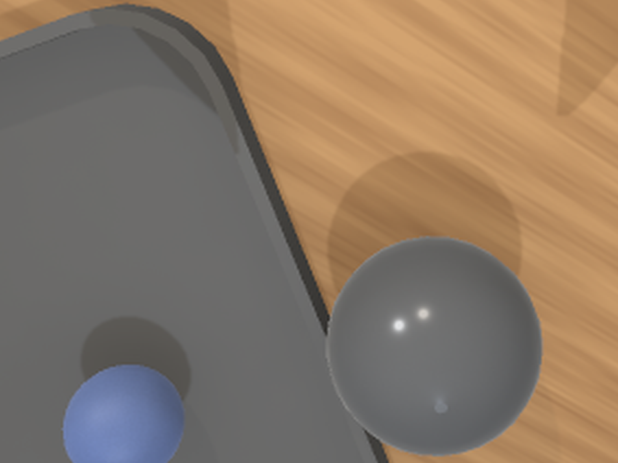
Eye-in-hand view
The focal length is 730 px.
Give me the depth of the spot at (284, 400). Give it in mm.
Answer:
278
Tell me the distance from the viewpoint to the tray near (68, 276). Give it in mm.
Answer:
266
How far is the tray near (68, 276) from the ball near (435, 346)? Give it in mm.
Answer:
138
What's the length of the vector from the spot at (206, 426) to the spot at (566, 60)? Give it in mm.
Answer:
186
